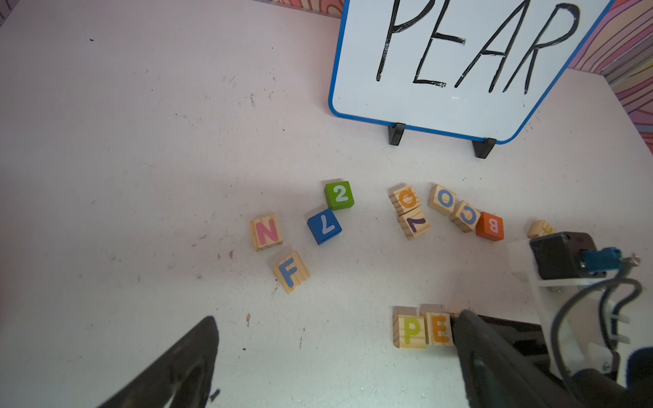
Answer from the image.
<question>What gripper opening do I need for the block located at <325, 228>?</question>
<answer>About 3.1 centimetres.</answer>
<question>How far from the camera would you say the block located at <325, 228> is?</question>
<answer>About 25.7 centimetres.</answer>
